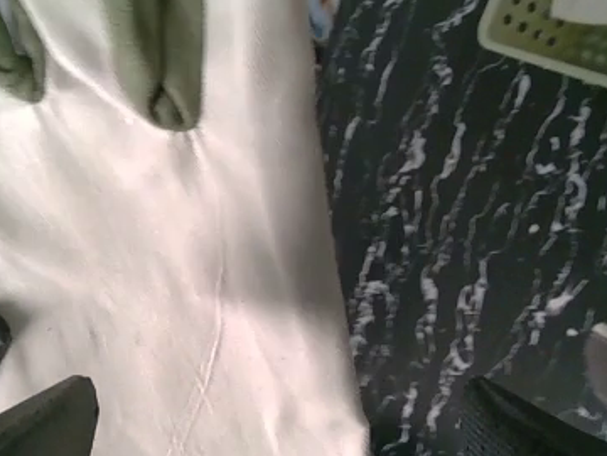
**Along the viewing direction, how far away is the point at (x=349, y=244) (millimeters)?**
Close to 739 mm.

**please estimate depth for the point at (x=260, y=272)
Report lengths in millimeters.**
Depth: 167 mm.

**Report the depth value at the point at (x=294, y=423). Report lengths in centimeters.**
The camera is 18.6 cm from the point at (x=294, y=423).

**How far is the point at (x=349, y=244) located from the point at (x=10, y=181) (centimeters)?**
I get 57.9 cm.

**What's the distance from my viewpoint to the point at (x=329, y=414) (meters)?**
Depth: 0.180 m.

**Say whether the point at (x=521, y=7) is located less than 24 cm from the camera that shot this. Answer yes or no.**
No.

